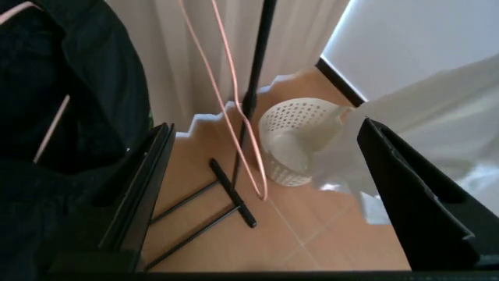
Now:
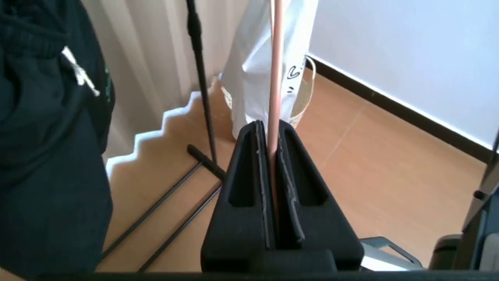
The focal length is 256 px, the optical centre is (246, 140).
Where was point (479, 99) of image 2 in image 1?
out of view
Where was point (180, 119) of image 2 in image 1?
[210, 124]
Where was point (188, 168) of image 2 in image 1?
[206, 182]
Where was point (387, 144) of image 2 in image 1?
hidden
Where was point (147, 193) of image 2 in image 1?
[162, 196]
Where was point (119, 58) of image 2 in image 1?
[166, 75]
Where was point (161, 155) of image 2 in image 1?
[183, 161]
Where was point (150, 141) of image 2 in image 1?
[176, 143]
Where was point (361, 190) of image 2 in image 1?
[367, 250]
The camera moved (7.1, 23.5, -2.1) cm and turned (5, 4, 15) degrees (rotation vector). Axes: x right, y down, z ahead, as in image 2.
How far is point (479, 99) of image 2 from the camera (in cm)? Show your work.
Match in image 1: out of view, so can't triangulate
Depth ≈ 114.1 cm
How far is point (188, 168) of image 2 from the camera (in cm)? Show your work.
Match in image 1: (206, 182)
Lens distortion: small
Corrected for the turn = (206, 182) rotated by (-5, -4, -15) degrees = (202, 217)
Parallax in y = 217 − 168 = 49 px
Pixels from centre = 217 − 140 = 77 px
Depth = (focal length × move down − pixels from centre × move ahead) ÷ parallax = (256 × 23.5 − 77 × (-2.1)) ÷ 49 = (6016 − (-161.7)) ÷ 49 = 6177.7 ÷ 49 = 126.1 cm
